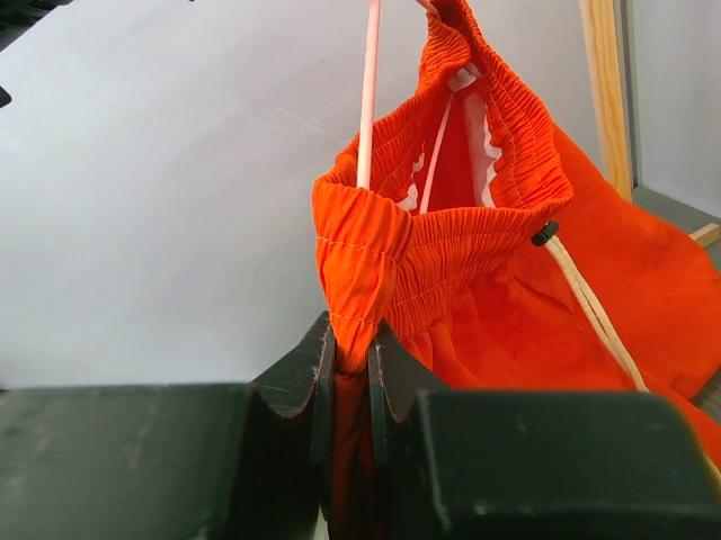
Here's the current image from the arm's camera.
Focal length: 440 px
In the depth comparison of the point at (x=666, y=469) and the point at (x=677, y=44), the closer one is the point at (x=666, y=469).
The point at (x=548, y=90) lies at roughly 0.633 meters from the camera.
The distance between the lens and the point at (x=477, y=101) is 0.261 meters.
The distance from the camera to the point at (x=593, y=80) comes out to 0.431 meters.
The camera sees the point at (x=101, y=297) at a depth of 0.606 meters.
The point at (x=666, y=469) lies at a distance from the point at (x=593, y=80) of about 0.493 meters.
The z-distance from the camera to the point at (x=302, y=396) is 0.076 meters.
